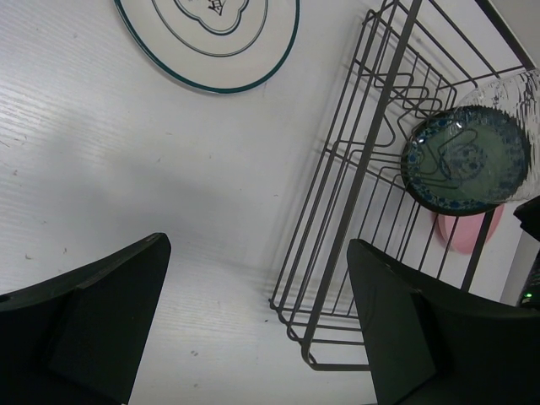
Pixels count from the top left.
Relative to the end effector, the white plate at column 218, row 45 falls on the left.
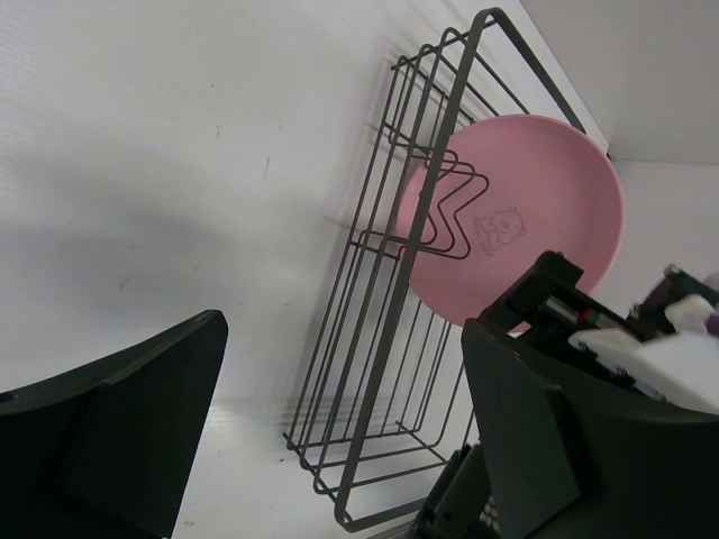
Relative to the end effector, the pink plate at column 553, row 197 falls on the right.
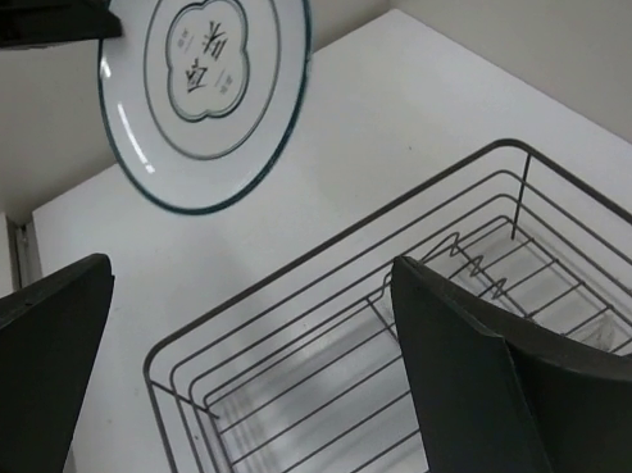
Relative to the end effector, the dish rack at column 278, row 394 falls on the right.
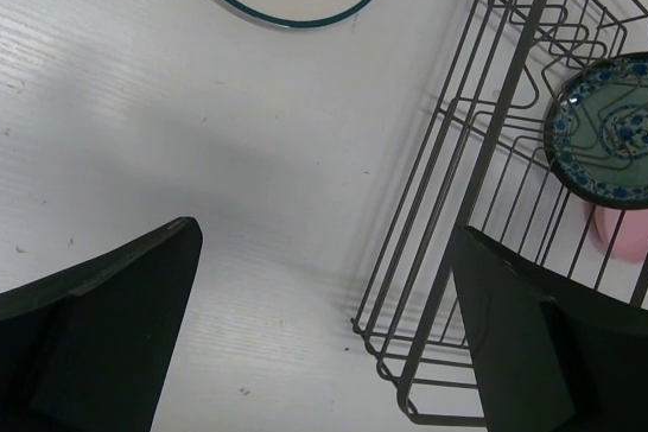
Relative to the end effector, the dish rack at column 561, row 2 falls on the right.
